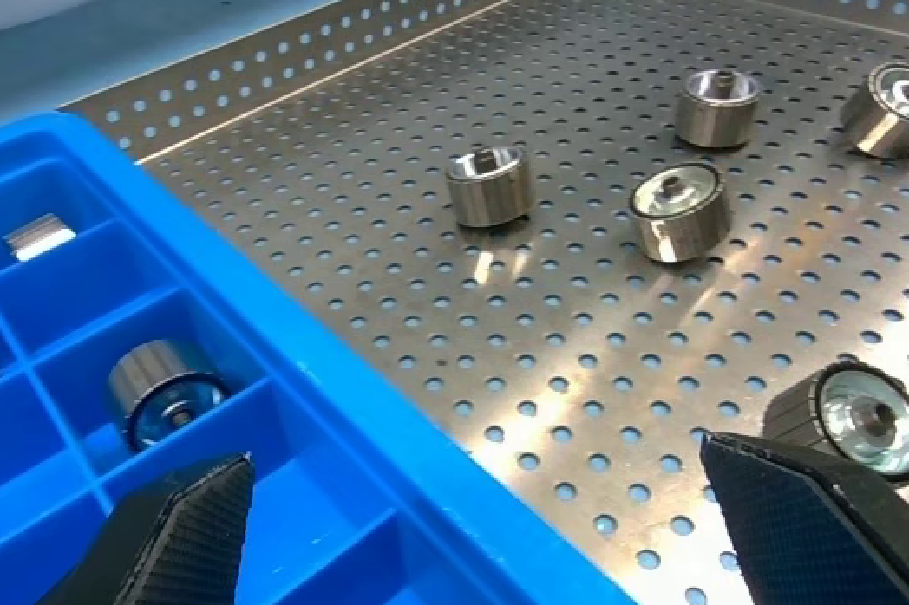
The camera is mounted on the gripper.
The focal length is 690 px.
Taking min over x of the image's centre point and the ribbed silver roller at (856,411), which would be picked, the object or the centre? Answer in JSON.
Answer:
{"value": "the centre"}
If I nudge the ribbed silver roller at (856,411) away from the metal roller at (679,207), which way does it travel in the photo, left or right? Answer in JSON.
Answer:
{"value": "right"}
Would the centre of the photo get closer to the metal roller at (679,207) if the metal roller at (679,207) were nudged slightly leftward? Answer in JSON.
Answer:
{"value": "yes"}
